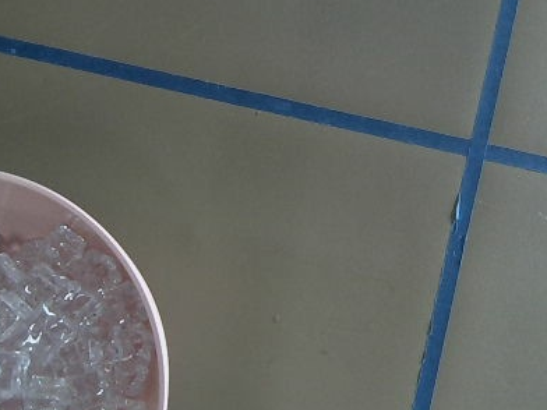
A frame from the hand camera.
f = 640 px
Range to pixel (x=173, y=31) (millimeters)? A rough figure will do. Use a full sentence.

In this image, the depth of pixel (x=173, y=31) is roughly 404 millimeters.

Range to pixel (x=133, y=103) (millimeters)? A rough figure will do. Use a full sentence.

In this image, the depth of pixel (x=133, y=103) is roughly 402 millimeters.

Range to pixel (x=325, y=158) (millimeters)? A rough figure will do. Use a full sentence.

In this image, the depth of pixel (x=325, y=158) is roughly 393 millimeters.

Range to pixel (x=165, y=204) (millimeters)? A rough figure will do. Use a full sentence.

In this image, the depth of pixel (x=165, y=204) is roughly 396 millimeters.

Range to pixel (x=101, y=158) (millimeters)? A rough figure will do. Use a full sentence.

In this image, the depth of pixel (x=101, y=158) is roughly 400 millimeters.

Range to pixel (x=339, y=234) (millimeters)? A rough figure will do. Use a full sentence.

In this image, the depth of pixel (x=339, y=234) is roughly 388 millimeters.

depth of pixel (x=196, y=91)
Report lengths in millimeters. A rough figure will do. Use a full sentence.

Looking through the camera, pixel (x=196, y=91) is about 400 millimeters away.

